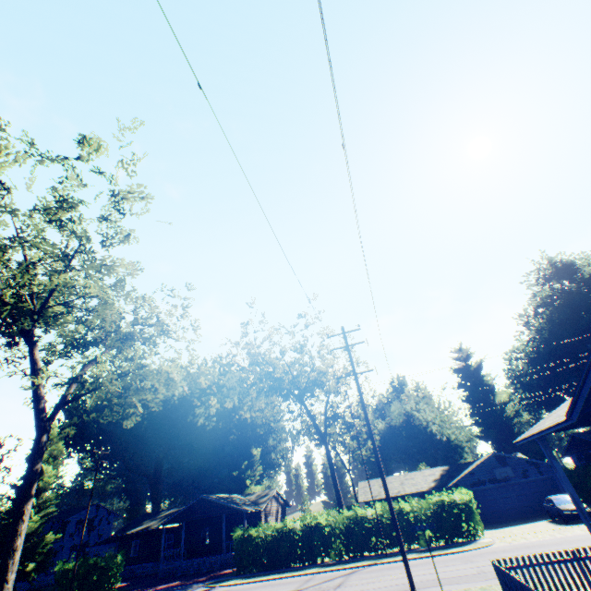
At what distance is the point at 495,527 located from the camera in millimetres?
25844

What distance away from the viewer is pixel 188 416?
60.8m

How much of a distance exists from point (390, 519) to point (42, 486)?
43302mm

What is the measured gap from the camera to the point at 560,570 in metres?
9.63

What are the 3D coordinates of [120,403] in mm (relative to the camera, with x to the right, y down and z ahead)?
(-9790, 6018, 16531)

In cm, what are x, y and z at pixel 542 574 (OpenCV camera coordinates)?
(810, 916, 969)

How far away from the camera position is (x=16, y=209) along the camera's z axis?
45.6 ft

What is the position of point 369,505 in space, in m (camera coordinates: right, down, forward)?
(9.14, 25.84, 36.34)

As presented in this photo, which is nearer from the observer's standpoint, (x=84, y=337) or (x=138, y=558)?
(x=84, y=337)

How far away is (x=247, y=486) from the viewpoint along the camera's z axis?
56.9 meters

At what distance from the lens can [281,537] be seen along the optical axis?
2495 cm

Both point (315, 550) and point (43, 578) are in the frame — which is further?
point (43, 578)

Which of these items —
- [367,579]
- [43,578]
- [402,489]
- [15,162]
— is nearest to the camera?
[15,162]

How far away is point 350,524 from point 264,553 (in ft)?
25.0

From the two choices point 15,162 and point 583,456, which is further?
point 583,456

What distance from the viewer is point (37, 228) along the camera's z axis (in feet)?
52.0

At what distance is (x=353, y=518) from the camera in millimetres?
24281

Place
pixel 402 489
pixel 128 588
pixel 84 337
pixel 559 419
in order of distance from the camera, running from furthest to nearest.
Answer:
1. pixel 402 489
2. pixel 128 588
3. pixel 84 337
4. pixel 559 419

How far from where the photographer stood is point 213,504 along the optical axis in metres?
34.0

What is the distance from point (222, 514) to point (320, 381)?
20950 mm

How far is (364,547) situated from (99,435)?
173 feet

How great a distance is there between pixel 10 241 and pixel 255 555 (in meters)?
28.6

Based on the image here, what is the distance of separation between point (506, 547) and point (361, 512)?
1051cm
